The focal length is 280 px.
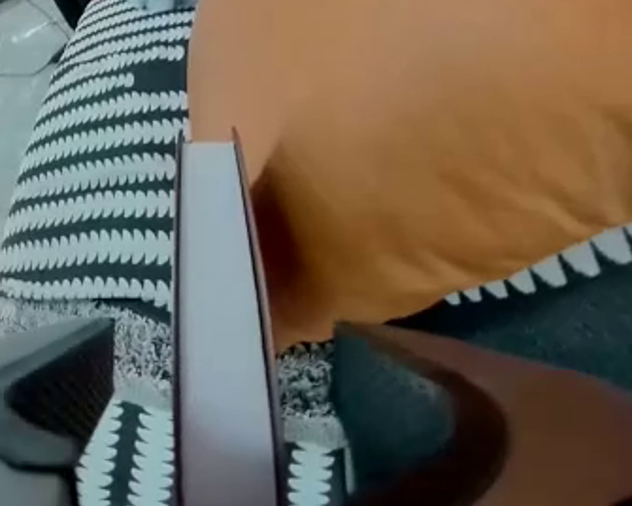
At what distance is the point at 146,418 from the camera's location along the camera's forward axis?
0.25 meters

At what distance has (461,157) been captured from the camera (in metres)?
0.08

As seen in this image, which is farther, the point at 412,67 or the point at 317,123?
the point at 317,123

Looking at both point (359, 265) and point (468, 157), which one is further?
point (359, 265)

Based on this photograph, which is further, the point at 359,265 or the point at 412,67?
the point at 359,265

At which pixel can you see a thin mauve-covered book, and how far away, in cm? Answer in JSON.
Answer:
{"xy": [219, 255], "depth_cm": 9.3}

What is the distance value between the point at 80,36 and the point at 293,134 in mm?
740

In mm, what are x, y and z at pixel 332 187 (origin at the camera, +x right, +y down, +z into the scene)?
(7, -26, 115)

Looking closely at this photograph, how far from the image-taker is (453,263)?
105mm

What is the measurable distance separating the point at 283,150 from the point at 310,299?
0.273 feet

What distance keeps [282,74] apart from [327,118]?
46 mm

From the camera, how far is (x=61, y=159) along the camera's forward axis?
0.993 feet

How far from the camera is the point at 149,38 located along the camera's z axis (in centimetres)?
38.4

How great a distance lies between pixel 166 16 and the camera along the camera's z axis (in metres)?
0.41

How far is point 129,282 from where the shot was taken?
0.28m

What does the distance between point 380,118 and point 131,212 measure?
33.1cm

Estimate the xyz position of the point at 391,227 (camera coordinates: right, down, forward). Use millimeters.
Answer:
(28, -9, 108)

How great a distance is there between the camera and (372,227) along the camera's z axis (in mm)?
113
